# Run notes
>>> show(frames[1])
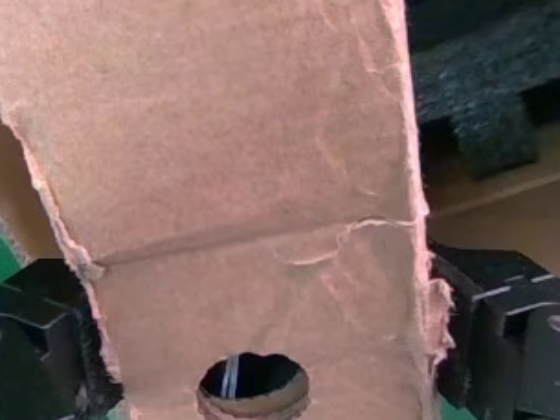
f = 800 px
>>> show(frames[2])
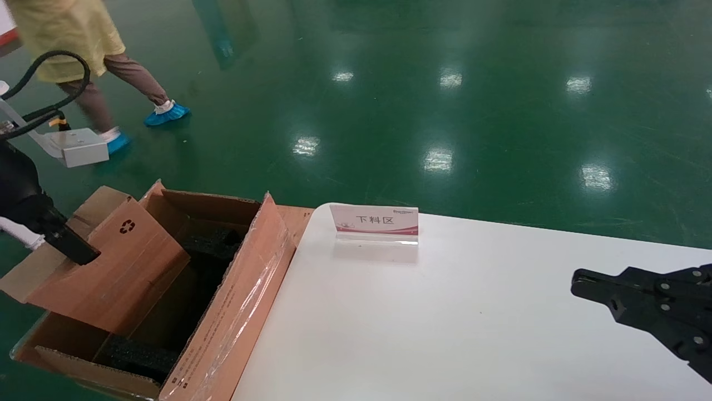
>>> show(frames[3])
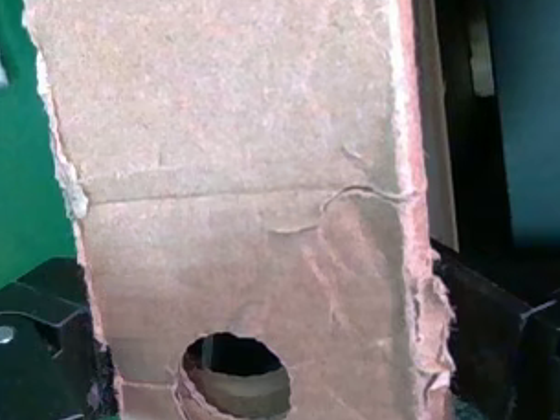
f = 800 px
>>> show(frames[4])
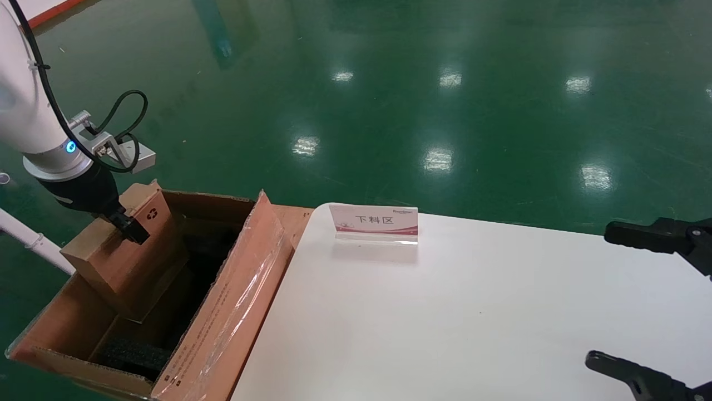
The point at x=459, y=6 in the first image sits 16 in from the camera.
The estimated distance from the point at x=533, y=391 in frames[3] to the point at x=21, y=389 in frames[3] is 3 in.
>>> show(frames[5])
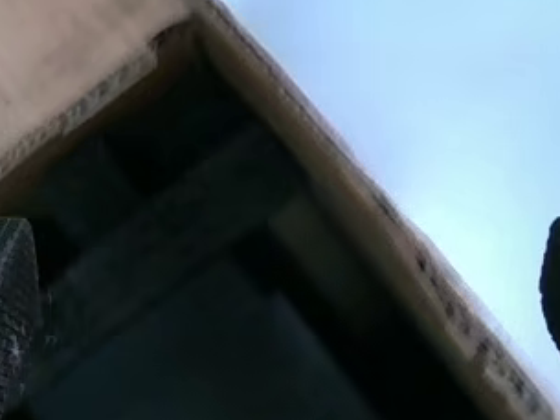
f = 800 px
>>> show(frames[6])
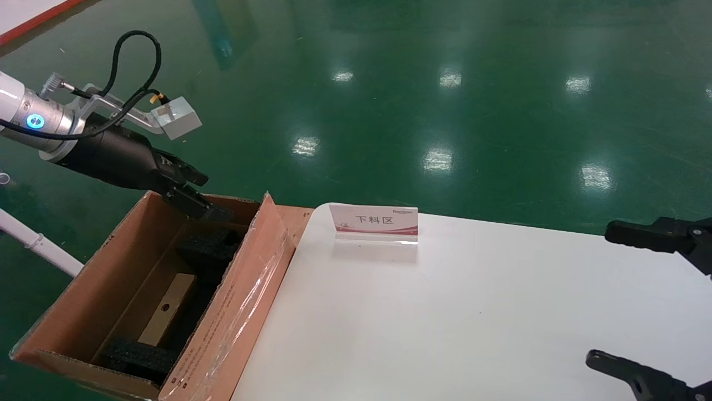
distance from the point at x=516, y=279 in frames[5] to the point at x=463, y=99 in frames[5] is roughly 4 in
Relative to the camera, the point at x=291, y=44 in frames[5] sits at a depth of 16 in.
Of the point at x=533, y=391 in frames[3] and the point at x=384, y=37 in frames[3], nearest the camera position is the point at x=384, y=37 in frames[3].
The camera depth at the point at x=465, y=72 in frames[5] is 16 in.
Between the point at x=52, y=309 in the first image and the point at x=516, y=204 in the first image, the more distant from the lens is the point at x=516, y=204 in the first image.
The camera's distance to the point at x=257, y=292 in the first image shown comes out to 5 in.
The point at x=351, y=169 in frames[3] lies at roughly 5 in from the camera.
